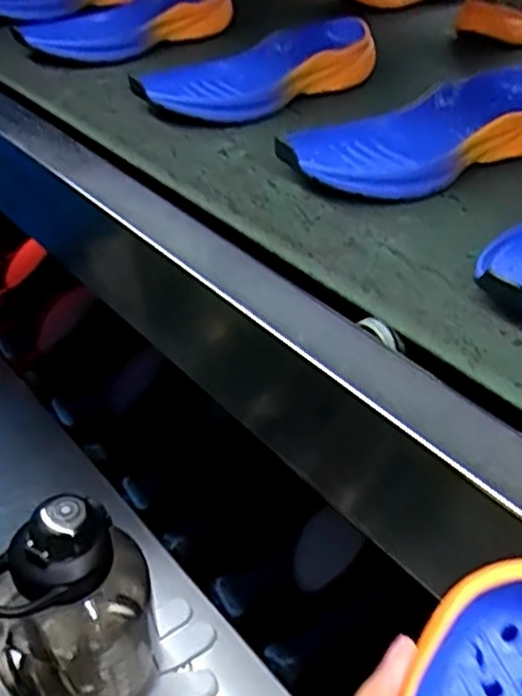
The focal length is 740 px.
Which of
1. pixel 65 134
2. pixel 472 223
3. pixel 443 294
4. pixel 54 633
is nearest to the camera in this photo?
pixel 443 294

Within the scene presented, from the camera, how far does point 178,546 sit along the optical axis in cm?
85.1

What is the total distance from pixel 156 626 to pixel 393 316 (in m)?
0.431

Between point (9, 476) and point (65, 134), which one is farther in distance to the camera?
point (9, 476)

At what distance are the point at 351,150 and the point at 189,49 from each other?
0.372 m

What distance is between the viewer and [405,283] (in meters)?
0.449

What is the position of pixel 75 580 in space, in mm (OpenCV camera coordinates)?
(-137, 172, 540)

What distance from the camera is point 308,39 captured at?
2.474ft

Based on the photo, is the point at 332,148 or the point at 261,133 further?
the point at 261,133

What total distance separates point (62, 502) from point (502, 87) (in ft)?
1.628

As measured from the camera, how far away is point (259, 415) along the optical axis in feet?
2.152

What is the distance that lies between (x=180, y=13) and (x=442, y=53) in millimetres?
294

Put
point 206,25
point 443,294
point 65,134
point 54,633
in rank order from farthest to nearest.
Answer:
point 206,25
point 54,633
point 65,134
point 443,294

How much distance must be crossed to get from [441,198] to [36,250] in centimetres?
93.9

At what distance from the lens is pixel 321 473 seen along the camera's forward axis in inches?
28.67

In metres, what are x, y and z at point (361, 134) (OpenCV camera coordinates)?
(0.079, -0.167, 0.582)

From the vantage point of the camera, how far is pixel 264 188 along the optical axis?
0.554 metres

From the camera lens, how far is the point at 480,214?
52.9 cm

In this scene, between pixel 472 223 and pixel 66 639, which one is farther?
pixel 66 639

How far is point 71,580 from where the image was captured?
53.9 centimetres

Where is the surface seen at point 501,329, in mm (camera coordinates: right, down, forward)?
(135, -11, 415)

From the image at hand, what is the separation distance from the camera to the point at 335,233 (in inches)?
19.65

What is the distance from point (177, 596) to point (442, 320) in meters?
0.456
